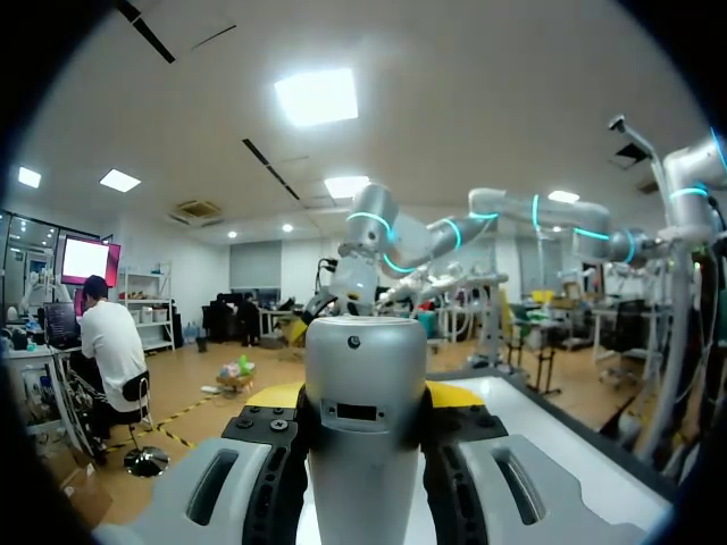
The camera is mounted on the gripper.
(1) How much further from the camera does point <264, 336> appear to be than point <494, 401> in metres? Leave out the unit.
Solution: 3.94
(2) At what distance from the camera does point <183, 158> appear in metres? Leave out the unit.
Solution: 1.85
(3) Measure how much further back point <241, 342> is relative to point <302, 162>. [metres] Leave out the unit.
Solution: 2.19
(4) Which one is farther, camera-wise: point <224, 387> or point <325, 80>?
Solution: point <224, 387>
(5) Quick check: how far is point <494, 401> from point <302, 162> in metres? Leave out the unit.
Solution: 2.89
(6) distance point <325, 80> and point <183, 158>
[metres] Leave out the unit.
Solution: 1.89
